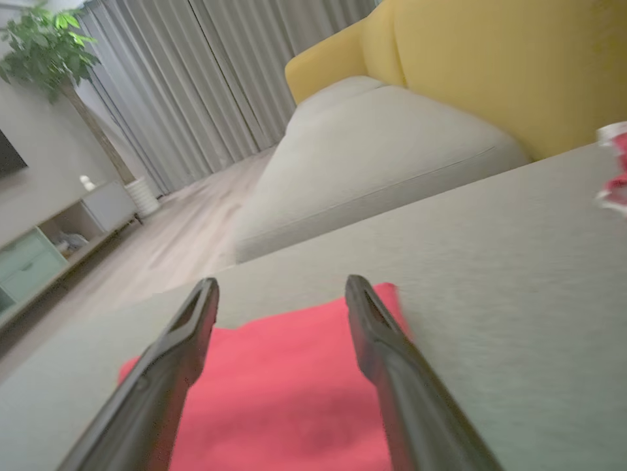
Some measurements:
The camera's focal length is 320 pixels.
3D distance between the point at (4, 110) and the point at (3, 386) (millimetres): 3034
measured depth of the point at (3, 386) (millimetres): 397
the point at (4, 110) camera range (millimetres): 2317
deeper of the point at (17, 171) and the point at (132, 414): point at (17, 171)
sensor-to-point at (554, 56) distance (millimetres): 476
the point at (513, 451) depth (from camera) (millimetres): 139
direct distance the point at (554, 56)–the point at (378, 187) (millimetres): 287
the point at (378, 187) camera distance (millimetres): 567
